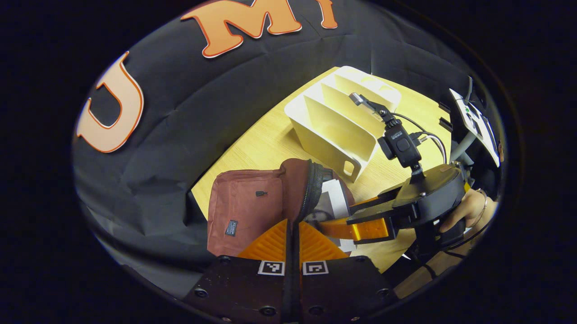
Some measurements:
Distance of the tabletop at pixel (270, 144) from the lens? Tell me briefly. The depth is 559 mm.
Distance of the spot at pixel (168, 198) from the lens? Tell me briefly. The depth is 392 mm.
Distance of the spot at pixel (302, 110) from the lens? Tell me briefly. The depth is 406 mm.
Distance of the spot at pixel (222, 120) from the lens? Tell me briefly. The depth is 429 mm.
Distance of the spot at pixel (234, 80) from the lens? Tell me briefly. The depth is 327 mm.
